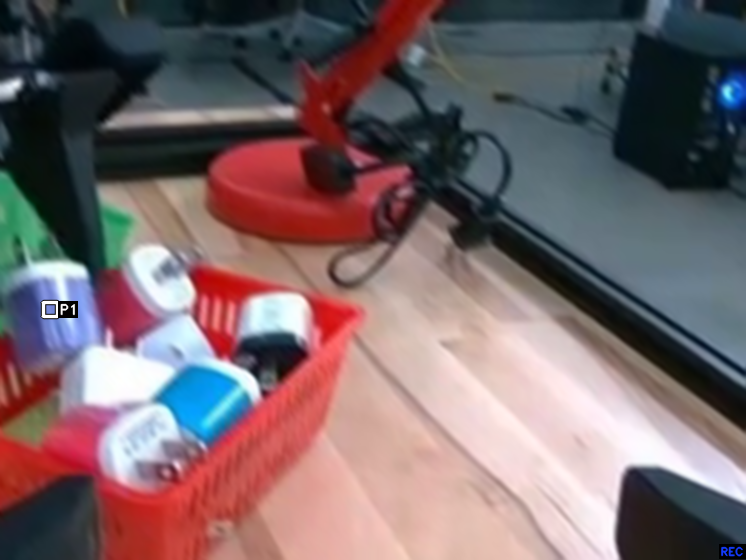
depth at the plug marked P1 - 34 centimeters
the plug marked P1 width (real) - 4 centimeters
